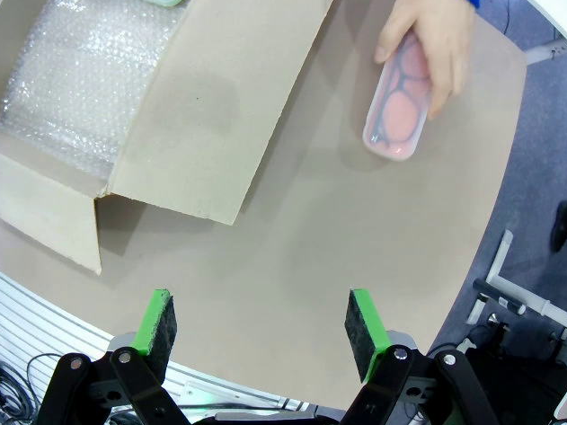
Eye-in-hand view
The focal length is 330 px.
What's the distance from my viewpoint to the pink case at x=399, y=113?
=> 0.323 meters or so.
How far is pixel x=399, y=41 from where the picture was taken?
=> It's 0.284 meters away.
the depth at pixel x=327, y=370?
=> It's roughly 0.391 meters from the lens.
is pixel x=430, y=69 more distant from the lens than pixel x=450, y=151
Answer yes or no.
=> No
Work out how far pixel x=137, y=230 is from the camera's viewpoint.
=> 0.351 meters or so.
